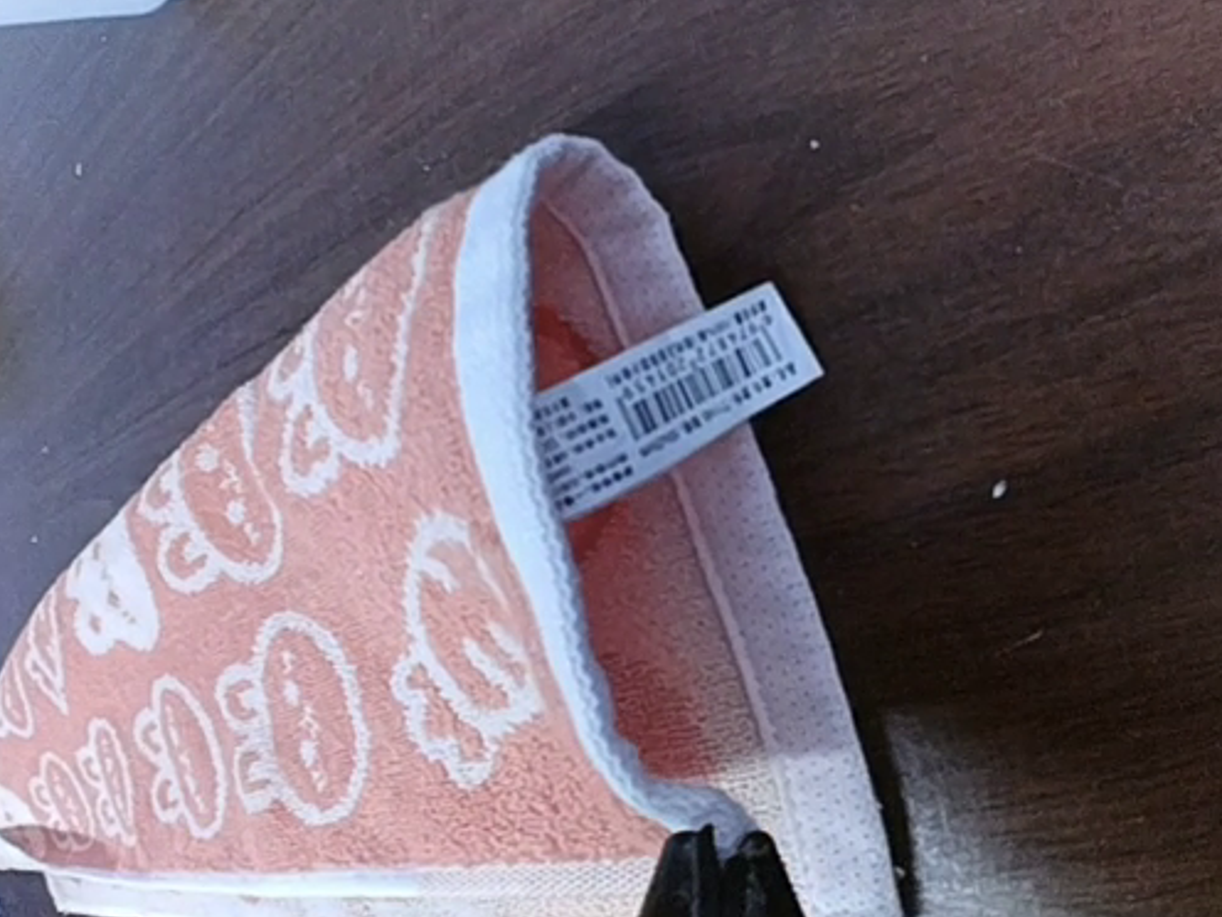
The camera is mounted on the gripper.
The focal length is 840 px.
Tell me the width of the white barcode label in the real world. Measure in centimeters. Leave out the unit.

1.5

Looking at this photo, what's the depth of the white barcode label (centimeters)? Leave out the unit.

10.3

